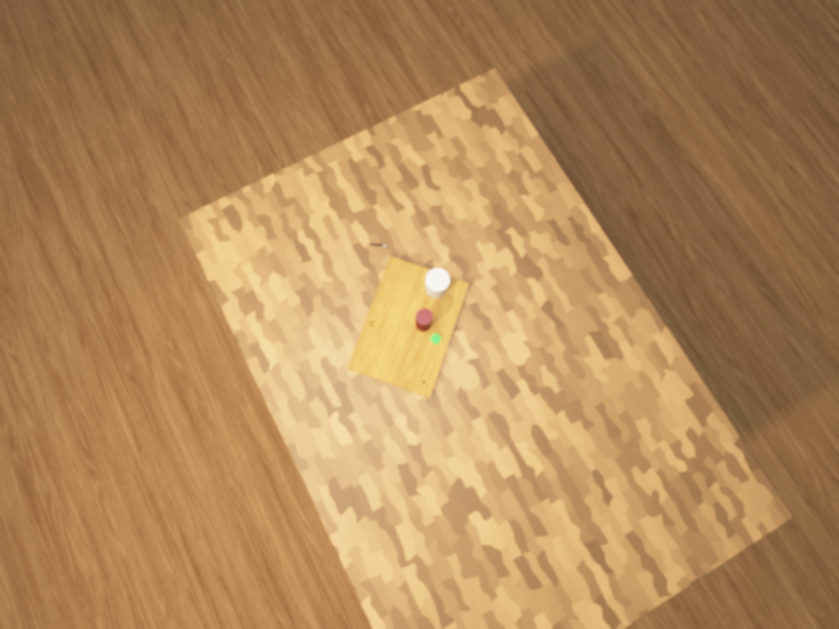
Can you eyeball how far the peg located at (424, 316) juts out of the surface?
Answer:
6.4cm
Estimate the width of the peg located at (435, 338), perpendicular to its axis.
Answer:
1.7cm
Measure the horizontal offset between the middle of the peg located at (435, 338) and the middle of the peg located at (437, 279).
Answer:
9.1cm
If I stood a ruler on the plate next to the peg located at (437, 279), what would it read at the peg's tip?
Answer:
4.7cm
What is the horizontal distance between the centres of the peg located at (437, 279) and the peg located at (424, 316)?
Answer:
6.9cm
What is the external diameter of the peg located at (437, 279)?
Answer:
3.8cm
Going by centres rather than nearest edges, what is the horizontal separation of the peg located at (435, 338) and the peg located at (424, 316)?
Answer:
3.3cm
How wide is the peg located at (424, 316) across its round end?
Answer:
2.7cm
